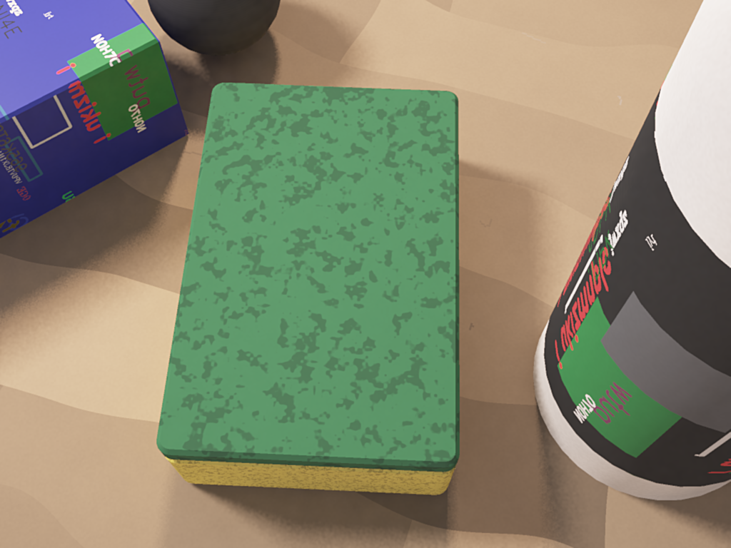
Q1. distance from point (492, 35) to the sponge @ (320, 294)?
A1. 120 mm or so.

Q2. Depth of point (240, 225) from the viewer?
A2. Close to 202 mm.

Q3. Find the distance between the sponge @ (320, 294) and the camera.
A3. Roughly 194 mm from the viewpoint.

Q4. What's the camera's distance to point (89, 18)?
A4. Roughly 217 mm.

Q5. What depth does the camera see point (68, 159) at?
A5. 226 mm from the camera.

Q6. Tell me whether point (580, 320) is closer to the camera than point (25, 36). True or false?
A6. true

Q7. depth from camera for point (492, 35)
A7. Roughly 267 mm.

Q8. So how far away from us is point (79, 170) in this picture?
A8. Around 233 mm.

